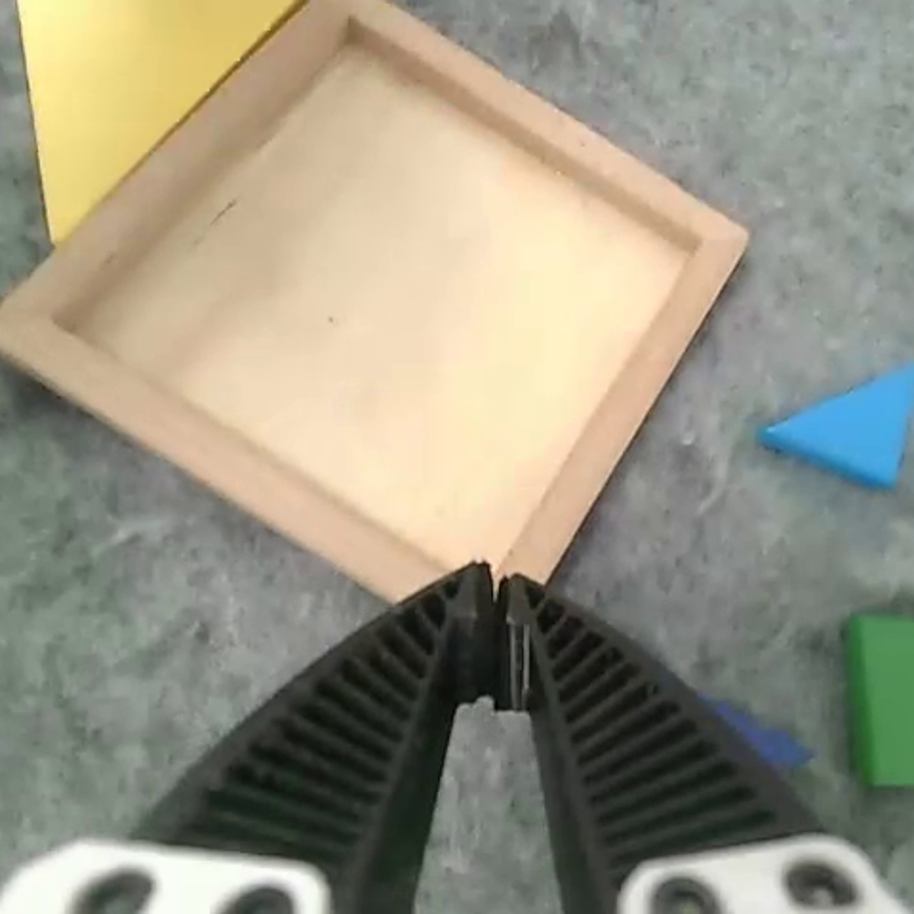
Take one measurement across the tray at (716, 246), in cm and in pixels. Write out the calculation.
Actual size: about 12.3 cm
Edges: (152, 151), (624, 450)
Apparent size = sqrt((624 - 152)^2 + (450 - 151)^2) = 559 px
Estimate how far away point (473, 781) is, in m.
0.169
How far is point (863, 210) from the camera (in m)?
0.227
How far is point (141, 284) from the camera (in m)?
0.186
